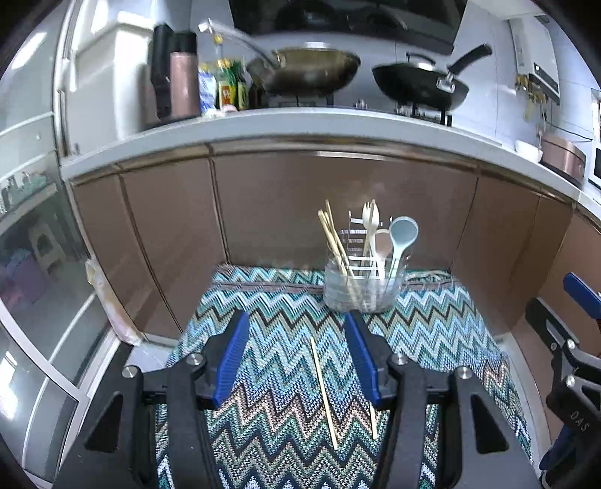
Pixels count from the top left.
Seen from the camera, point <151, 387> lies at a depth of 61 mm.
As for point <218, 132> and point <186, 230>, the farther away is point <186, 230>.
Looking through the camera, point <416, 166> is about 377 mm away.
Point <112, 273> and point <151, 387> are 787 mm apart.
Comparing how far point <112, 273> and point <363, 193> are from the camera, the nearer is point <363, 193>.
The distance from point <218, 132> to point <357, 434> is 529 mm.
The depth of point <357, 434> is 230 mm.
